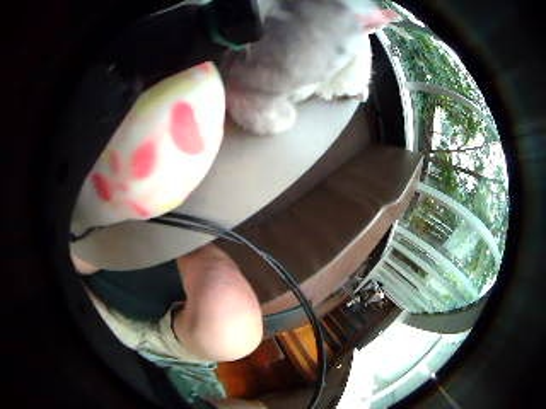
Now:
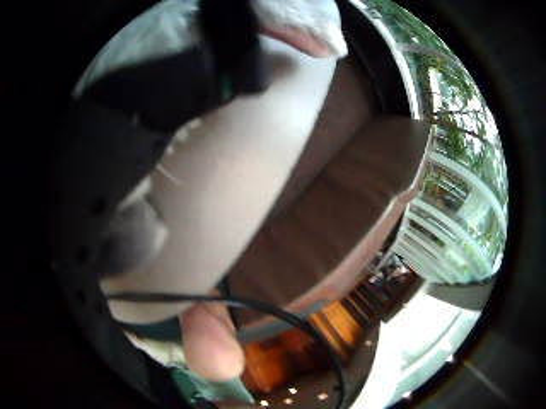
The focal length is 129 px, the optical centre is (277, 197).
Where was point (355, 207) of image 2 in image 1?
[349, 211]
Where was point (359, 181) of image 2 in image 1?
[354, 192]
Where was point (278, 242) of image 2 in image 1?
[276, 236]
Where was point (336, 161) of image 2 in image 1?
[336, 174]
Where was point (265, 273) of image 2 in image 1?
[259, 263]
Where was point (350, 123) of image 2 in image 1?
[351, 146]
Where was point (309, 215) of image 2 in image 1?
[308, 215]
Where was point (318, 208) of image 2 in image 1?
[316, 210]
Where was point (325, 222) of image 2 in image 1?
[321, 221]
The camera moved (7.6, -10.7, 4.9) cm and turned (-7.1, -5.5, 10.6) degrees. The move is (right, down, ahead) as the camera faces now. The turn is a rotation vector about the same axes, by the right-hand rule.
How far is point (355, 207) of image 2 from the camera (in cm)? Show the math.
Match in image 1: (349, 211)
Lens distortion: too large to triangulate
Estimated depth ~ 46.5 cm
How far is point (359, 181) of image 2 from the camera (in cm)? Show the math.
Match in image 1: (354, 192)
Lens distortion: too large to triangulate
Estimated depth ~ 51.1 cm
